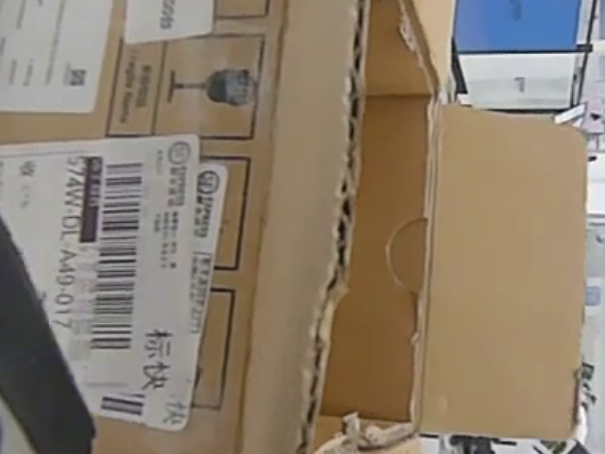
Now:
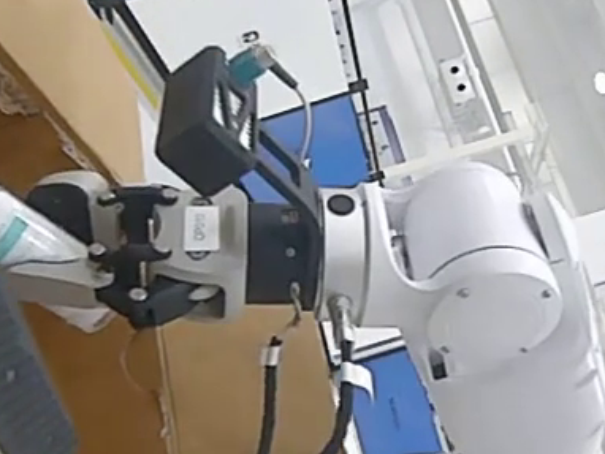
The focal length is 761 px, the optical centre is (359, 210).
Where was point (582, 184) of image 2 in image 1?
out of view
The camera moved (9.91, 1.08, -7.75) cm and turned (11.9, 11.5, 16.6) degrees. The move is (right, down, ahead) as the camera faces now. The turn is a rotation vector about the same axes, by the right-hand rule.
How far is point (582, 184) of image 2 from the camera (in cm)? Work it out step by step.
Match in image 1: out of view, so can't triangulate
Depth by eye ≈ 647.0 cm
